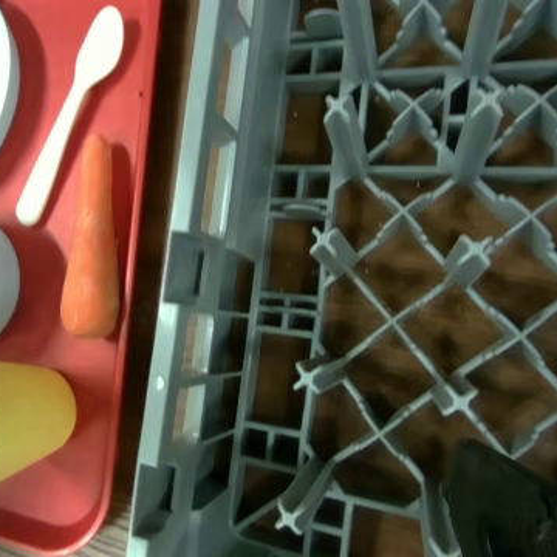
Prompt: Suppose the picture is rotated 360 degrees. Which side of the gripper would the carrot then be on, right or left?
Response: Left

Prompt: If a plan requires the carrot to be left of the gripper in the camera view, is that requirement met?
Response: Yes

